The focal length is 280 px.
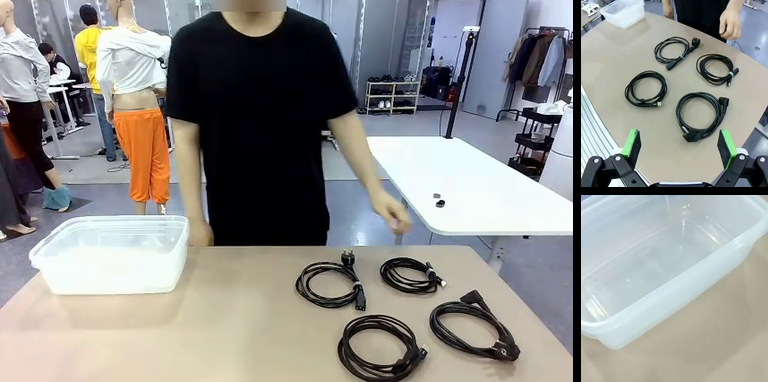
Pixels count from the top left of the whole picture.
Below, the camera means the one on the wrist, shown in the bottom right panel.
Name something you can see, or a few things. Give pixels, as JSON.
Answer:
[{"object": "clear tub", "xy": [594, 325]}]

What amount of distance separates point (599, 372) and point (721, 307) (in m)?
0.21

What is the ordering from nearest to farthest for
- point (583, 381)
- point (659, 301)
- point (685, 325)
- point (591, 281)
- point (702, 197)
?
point (659, 301) → point (583, 381) → point (685, 325) → point (591, 281) → point (702, 197)

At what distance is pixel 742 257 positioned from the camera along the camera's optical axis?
1.461 feet

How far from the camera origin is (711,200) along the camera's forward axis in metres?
0.49

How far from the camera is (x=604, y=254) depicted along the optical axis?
0.48 m

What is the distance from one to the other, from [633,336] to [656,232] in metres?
0.22

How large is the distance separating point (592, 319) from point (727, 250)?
0.732ft

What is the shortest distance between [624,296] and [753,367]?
0.23 metres

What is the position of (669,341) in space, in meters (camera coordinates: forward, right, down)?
(0.405, -0.007, 0.078)

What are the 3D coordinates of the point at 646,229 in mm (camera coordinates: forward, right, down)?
(518, -53, -114)

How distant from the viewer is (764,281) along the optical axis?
46.6 centimetres

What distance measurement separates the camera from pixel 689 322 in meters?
0.42

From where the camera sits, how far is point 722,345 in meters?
0.40

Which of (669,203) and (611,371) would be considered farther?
(669,203)

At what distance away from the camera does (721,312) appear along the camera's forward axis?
0.43m

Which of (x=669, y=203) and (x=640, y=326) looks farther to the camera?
(x=669, y=203)

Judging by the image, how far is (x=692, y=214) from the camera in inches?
21.37
